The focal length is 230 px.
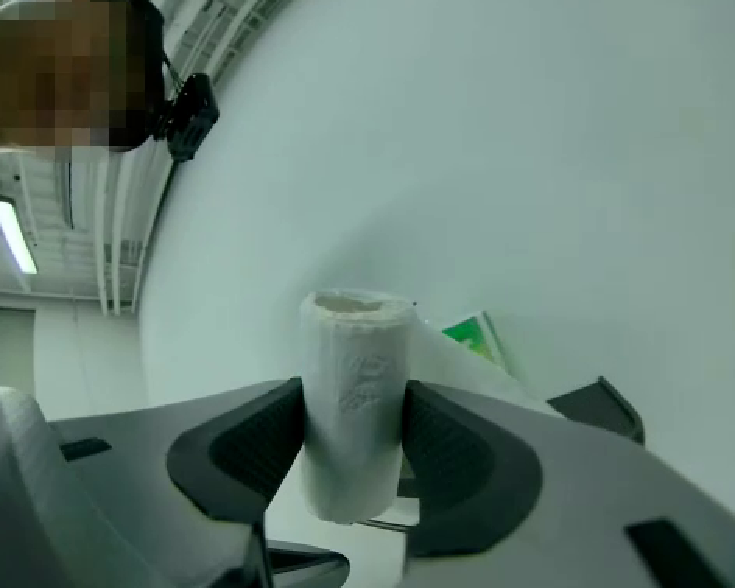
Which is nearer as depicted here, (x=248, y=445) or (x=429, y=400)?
(x=248, y=445)

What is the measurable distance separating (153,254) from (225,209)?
5.403ft

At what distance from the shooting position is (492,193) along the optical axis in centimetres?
20.5

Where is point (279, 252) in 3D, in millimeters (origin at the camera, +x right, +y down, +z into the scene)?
(-159, -72, 401)

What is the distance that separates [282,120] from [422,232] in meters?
0.426

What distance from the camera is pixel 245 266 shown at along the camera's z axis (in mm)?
476

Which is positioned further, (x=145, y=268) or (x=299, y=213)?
(x=145, y=268)

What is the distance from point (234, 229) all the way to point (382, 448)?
22.98 inches

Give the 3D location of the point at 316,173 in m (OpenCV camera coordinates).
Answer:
(-0.082, -0.195, 0.343)

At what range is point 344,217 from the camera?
0.311 meters

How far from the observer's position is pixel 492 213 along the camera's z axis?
0.679 ft

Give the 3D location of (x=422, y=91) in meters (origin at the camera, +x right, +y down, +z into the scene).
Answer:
(0.076, -0.258, 0.232)

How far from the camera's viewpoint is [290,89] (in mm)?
399

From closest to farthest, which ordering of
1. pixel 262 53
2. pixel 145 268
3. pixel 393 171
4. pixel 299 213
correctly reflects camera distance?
pixel 393 171 < pixel 299 213 < pixel 262 53 < pixel 145 268

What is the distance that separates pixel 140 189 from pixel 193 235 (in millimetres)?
1159

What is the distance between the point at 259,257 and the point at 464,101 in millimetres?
435

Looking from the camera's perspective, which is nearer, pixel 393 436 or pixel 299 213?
pixel 393 436

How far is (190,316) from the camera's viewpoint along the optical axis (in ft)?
2.440

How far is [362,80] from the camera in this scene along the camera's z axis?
11.22 inches

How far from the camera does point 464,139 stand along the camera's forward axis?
0.213 metres

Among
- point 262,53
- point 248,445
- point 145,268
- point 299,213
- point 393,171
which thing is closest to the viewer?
point 248,445

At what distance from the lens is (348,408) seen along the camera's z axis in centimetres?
8.9

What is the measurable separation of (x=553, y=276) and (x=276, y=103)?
64.0 cm
